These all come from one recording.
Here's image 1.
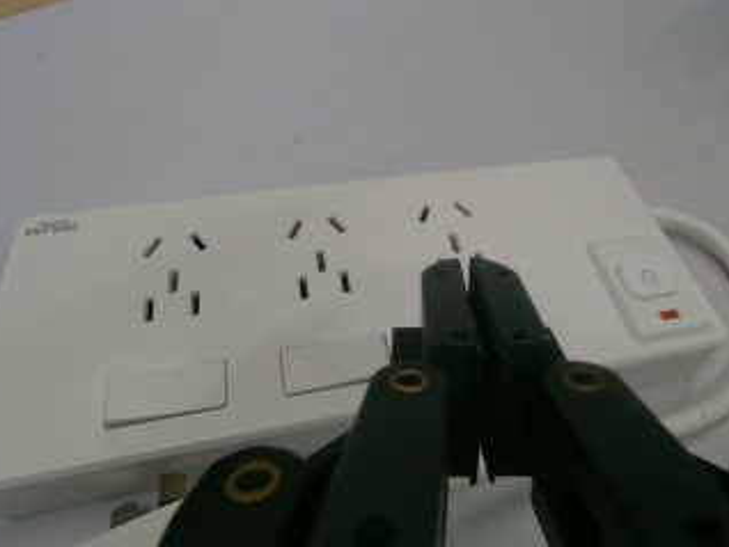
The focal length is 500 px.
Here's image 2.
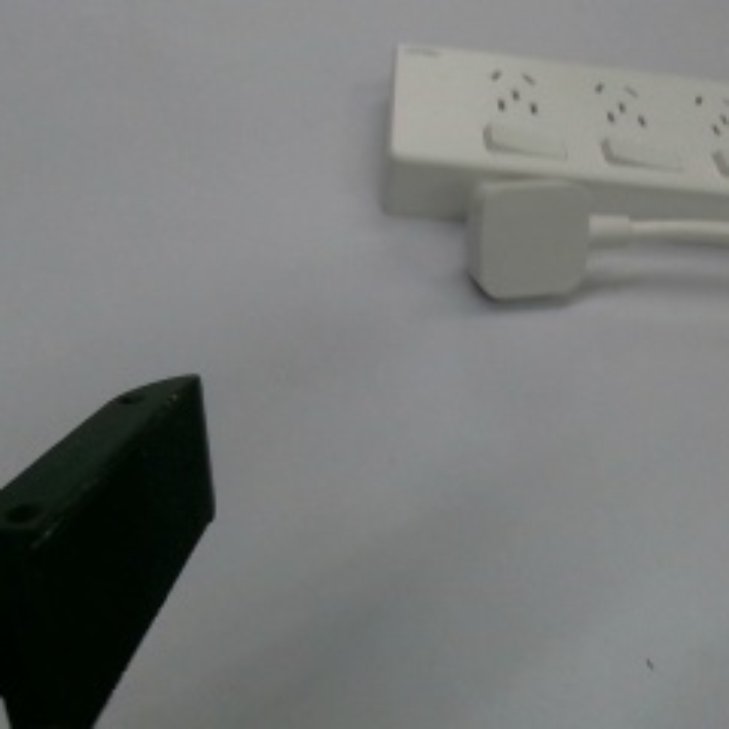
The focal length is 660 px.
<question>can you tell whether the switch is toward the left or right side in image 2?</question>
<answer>right</answer>
